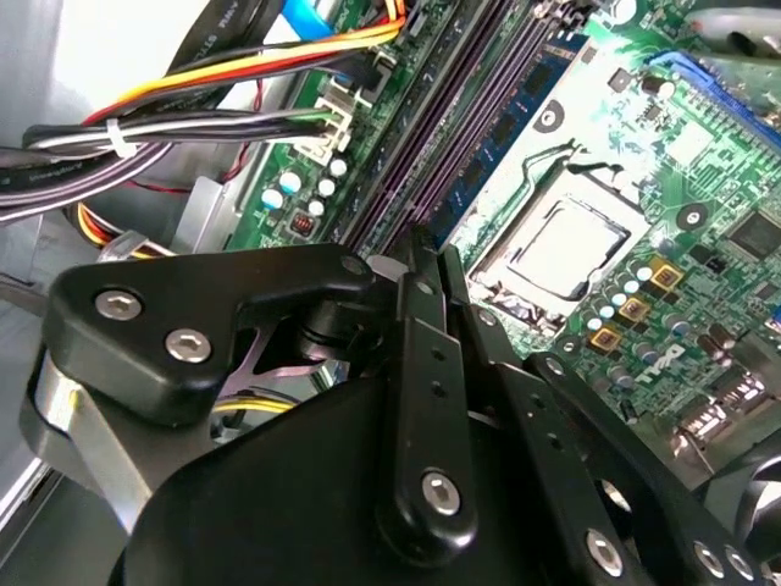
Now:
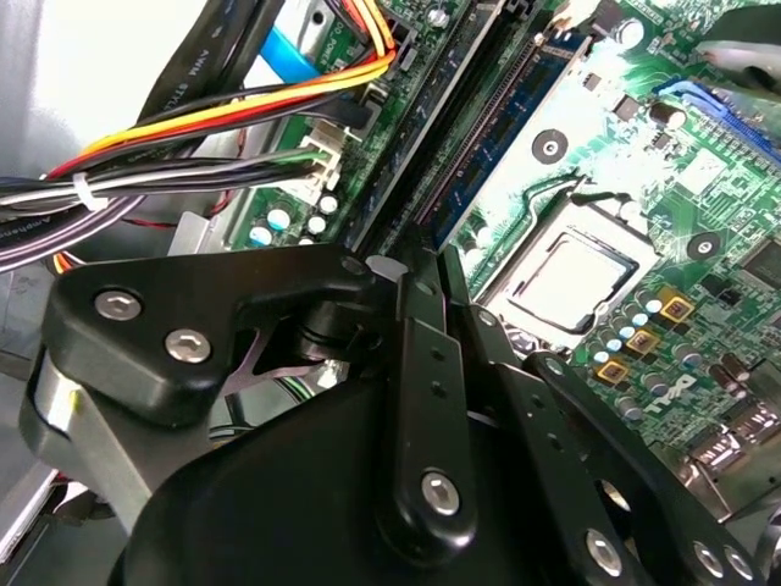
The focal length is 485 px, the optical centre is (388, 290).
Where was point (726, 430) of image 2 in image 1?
[713, 401]
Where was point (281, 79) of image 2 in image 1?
[300, 37]
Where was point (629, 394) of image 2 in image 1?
[620, 364]
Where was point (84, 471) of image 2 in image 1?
on the gripper
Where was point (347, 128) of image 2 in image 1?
[358, 92]
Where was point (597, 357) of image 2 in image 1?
[590, 324]
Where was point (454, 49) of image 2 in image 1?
[459, 19]
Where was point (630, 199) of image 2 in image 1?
[622, 169]
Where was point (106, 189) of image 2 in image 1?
[137, 135]
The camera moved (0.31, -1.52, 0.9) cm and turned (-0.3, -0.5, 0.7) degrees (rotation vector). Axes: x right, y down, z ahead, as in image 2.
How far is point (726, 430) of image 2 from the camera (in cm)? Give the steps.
Match in image 1: (713, 401)
Lens distortion: small
Corrected for the turn = (713, 401) rotated by (0.3, 0.5, -0.7) degrees = (720, 395)
Disparity in y = 395 − 430 = -35 px
Pixels from centre = 395 − 290 = 105 px
Depth = (focal length × move down − pixels from centre × move ahead) / disparity = (485 × (-1.52) − 105 × 0.9) / (-35) = (-737.2 − 94.5) / (-35) = -831.7 / (-35) = 23.8 cm
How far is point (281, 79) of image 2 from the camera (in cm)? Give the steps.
Match in image 1: (300, 37)
Lens distortion: small
Corrected for the turn = (300, 37) rotated by (0.3, 0.5, -0.7) degrees = (301, 35)
Disparity in y = 35 − 79 = -44 px
Pixels from centre = 35 − 290 = -255 px
Depth = (focal length × move down − pixels from centre × move ahead) / disparity = (485 × (-1.52) − (-255) × 0.9) / (-44) = (-737.2 − (-229.5)) / (-44) = -507.7 / (-44) = 11.5 cm
